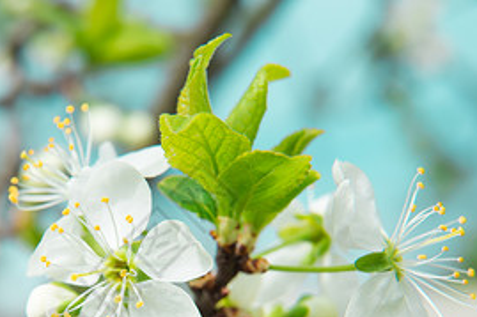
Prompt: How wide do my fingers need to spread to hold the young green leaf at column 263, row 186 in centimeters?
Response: Roughly 0.9 cm

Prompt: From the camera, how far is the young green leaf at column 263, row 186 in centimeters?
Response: Roughly 13.5 cm

